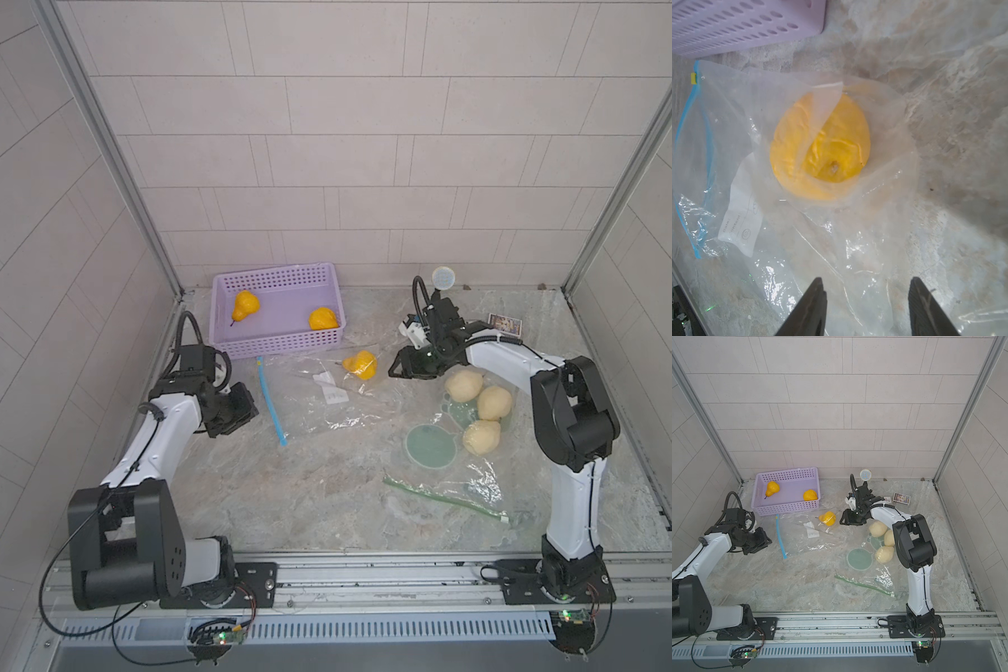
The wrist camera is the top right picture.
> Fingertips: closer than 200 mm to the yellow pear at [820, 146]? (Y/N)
Y.
